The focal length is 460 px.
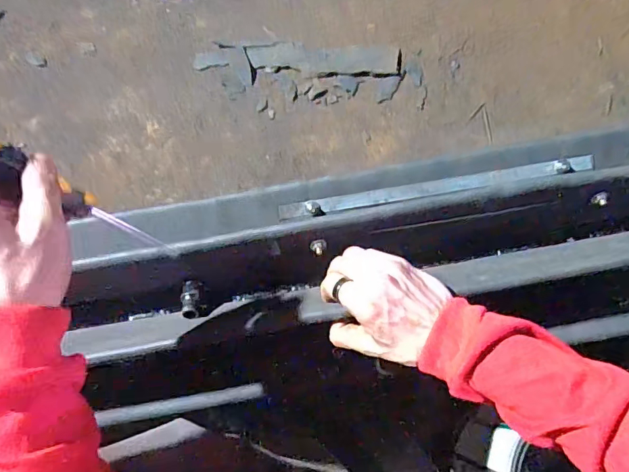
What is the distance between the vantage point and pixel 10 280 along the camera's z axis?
24.7 cm

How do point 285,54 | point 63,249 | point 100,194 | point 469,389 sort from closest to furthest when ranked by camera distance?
point 63,249
point 469,389
point 100,194
point 285,54

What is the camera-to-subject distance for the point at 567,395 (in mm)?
302

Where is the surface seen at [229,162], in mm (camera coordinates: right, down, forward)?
(-150, -129, 805)

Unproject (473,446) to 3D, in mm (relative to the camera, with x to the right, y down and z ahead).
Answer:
(228, 301, 654)

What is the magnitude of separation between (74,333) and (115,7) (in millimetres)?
750

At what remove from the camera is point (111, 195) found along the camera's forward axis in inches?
30.73

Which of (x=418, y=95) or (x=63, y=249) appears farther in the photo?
(x=418, y=95)

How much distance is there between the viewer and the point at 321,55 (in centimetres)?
85.4

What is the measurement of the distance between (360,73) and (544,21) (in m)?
0.36

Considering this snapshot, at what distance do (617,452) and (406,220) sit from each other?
25.0cm

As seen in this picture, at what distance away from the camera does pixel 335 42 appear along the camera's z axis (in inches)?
34.01

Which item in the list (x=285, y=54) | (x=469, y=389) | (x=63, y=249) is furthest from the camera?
(x=285, y=54)

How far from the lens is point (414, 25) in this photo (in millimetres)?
867

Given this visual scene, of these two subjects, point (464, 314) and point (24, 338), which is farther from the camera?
point (464, 314)

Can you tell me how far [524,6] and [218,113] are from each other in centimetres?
61.4

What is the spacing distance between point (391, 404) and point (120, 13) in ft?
2.88

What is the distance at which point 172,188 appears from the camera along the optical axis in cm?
78.9

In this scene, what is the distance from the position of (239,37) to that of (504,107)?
51.0 cm

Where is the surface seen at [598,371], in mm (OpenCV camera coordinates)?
(194, 92, 312)

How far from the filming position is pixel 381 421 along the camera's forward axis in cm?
66.1

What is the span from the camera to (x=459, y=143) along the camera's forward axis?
2.660 feet

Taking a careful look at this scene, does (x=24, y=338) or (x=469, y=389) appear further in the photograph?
(x=469, y=389)
